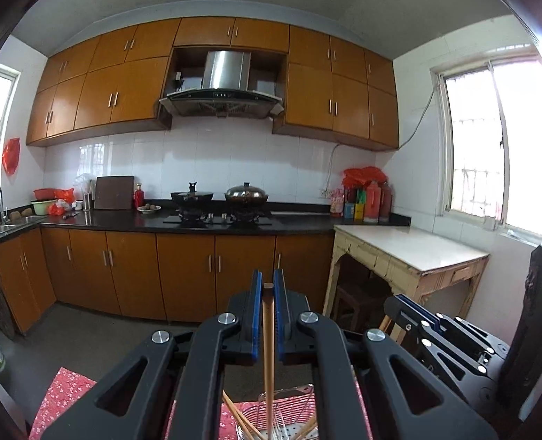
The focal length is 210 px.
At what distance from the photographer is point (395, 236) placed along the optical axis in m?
1.157

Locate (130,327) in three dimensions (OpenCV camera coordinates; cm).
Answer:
(-102.1, 78.0, 116.4)

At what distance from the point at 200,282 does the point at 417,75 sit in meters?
2.449

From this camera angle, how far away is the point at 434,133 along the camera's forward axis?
1.238 m

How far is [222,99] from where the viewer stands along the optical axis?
1244 millimetres

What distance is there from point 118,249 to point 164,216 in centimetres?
42.3

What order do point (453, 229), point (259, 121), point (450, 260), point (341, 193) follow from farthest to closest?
point (341, 193) > point (259, 121) > point (453, 229) > point (450, 260)

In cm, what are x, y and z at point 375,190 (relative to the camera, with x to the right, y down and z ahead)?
(88.3, -25.4, 165.0)

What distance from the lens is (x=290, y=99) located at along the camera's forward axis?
4.559 feet

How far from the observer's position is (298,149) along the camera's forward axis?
186.0 cm

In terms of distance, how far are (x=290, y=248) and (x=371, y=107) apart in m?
1.397

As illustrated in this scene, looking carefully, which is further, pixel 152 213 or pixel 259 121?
pixel 259 121

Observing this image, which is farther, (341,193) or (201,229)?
(341,193)

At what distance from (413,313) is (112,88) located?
194.4cm

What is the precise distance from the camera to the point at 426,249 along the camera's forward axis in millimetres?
892

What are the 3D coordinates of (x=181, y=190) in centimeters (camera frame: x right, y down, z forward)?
(-75.3, -24.9, 170.1)

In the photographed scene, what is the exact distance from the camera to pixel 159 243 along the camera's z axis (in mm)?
1194

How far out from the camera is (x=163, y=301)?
1.272m

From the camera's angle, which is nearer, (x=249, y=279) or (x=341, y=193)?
(x=249, y=279)

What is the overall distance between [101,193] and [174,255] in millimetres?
1038

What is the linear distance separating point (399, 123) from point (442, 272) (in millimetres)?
1562

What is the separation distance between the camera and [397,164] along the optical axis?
1727 millimetres

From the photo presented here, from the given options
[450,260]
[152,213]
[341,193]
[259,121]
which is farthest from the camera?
[341,193]
